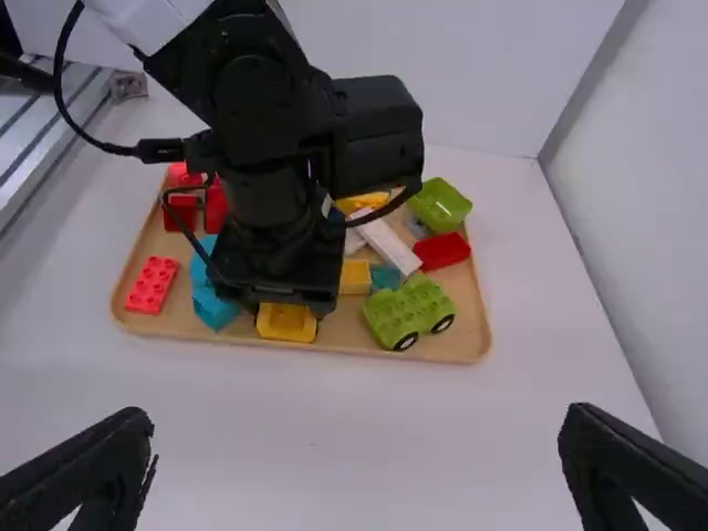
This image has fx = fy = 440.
point (x=585, y=226) z distance from camera: 62.5 centimeters.
depth at point (x=322, y=507): 33.6 centimeters.
point (x=395, y=112) / the green block near (x=441, y=204) distance: 30.1 centimeters.
the green block near (x=441, y=204) depth: 54.0 centimeters.
foreground pick, point (x=55, y=193) vs point (x=204, y=304): Point (x=204, y=304).
point (x=395, y=112) distance from lens: 25.2 centimeters.
